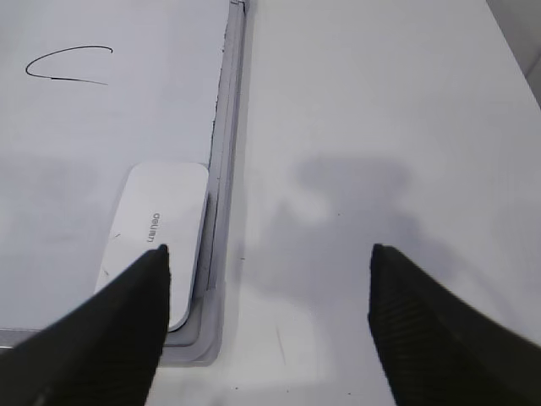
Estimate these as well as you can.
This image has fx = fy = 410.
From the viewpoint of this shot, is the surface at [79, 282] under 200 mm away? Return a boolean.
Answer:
false
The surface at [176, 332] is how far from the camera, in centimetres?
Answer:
27.9 cm.
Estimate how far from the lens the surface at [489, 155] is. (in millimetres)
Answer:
Roughly 394 mm from the viewpoint.
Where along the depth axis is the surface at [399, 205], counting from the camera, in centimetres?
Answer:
Looks like 36.1 cm.
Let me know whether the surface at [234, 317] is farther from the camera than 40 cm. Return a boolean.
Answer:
false
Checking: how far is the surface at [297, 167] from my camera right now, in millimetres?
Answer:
Around 383 mm.
